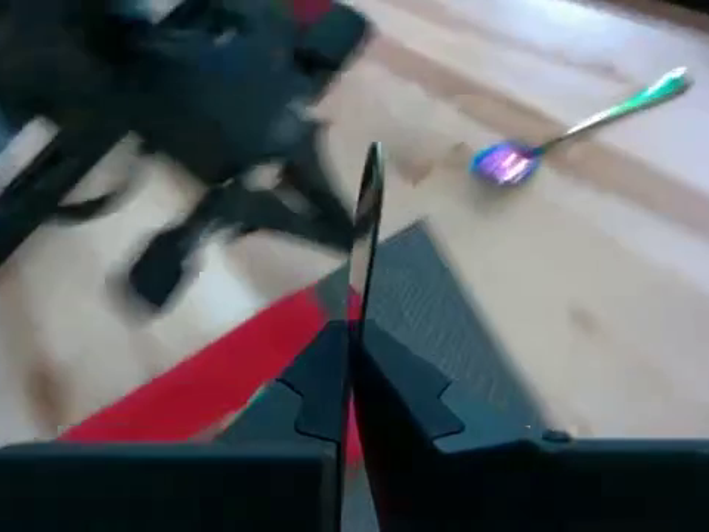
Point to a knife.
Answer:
[365,222]

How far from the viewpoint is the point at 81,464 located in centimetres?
3.2

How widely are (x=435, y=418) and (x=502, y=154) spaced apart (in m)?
0.298

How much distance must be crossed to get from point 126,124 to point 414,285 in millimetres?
198

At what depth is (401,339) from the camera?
12.29 inches

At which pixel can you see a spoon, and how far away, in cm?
[578,129], 32.3 cm

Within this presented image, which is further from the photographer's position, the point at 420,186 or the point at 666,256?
the point at 420,186

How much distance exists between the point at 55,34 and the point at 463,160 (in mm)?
256

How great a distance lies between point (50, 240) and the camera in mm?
500

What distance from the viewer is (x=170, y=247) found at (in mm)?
217

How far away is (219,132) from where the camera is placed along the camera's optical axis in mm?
218

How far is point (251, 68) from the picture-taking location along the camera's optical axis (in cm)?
20.7

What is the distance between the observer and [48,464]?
3.2cm

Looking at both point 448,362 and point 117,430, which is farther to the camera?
point 117,430

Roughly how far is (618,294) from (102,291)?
417 millimetres

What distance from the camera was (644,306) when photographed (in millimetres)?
270

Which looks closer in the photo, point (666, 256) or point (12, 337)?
point (666, 256)

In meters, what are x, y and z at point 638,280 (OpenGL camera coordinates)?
(0.156, -0.008, -0.277)

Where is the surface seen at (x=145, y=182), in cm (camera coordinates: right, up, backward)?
(-21.4, 8.6, -47.4)
